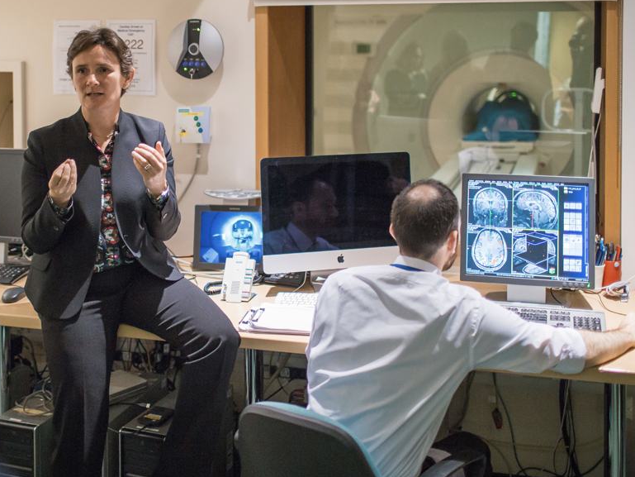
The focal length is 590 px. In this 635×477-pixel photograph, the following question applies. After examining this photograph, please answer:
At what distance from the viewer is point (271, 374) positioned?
256 centimetres

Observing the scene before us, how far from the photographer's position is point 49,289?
1688 millimetres

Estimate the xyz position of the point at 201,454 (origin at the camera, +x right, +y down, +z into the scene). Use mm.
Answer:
(-337, 629, 1714)

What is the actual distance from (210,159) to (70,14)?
2.92 feet

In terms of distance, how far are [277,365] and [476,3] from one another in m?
1.74

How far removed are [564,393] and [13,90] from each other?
104 inches

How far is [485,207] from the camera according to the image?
73.1 inches

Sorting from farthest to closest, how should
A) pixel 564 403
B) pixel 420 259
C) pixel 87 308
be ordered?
1. pixel 564 403
2. pixel 87 308
3. pixel 420 259

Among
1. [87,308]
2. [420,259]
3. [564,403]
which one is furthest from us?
[564,403]

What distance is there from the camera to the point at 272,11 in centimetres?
233

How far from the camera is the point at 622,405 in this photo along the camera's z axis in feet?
5.06

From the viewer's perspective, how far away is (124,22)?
2.52 m

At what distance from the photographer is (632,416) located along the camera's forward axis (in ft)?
7.11

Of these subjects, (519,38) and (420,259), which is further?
(519,38)

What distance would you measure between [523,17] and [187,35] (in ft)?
4.51

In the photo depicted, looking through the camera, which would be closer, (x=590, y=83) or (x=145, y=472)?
(x=145, y=472)

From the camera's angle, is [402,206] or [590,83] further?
[590,83]

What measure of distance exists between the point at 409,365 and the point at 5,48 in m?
2.42

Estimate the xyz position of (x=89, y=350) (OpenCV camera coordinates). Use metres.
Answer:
(-0.65, 0.32, 1.67)

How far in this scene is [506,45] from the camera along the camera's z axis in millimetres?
2418

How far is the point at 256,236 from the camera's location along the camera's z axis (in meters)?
2.33

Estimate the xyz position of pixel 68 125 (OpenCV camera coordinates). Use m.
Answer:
(-0.78, -0.35, 1.83)

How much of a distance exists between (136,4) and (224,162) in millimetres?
771
